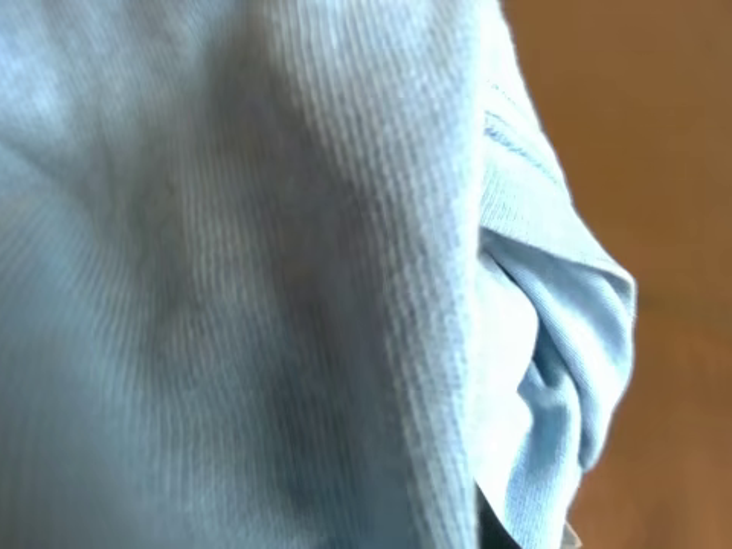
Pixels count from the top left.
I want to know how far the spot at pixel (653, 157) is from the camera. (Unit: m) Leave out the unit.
0.337
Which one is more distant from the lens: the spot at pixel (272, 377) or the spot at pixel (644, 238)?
spot at pixel (644, 238)
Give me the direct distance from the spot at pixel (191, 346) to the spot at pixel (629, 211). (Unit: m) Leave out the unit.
0.429
